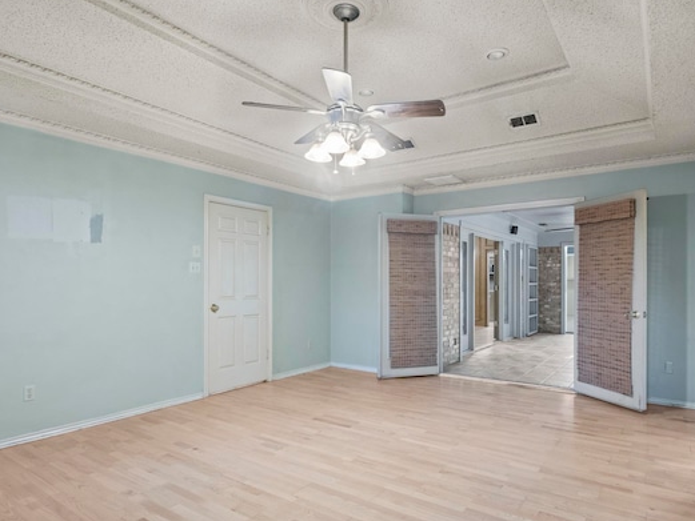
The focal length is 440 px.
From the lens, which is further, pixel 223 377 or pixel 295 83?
pixel 223 377

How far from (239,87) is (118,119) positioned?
110 centimetres

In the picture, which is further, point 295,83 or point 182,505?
point 295,83

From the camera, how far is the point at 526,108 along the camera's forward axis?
11.8ft

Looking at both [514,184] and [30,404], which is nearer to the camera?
[30,404]

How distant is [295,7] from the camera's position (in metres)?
2.40

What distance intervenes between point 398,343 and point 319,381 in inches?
44.1

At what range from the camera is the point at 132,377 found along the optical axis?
4.26 m

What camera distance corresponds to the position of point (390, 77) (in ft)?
10.4

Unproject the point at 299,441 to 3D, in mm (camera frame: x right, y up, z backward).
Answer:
(-379, -1448, -3507)

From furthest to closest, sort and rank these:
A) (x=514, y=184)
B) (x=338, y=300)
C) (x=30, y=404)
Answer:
(x=338, y=300) → (x=514, y=184) → (x=30, y=404)

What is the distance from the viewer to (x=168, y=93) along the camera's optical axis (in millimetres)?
3409

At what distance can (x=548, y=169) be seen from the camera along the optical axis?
5007mm

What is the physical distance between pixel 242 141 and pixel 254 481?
3.13m

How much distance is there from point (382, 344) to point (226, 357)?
192 centimetres

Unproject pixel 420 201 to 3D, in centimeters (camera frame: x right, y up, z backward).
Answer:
(103, 82, -614)

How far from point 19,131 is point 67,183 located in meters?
0.49

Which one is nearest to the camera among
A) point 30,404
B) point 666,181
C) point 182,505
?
point 182,505

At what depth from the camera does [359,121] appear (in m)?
2.70

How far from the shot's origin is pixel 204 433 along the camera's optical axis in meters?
3.73

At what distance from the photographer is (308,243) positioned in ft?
20.6

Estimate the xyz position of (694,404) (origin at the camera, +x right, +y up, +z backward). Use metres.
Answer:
(3.39, -1.41, -4.16)

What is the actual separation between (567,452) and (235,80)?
3.63 metres
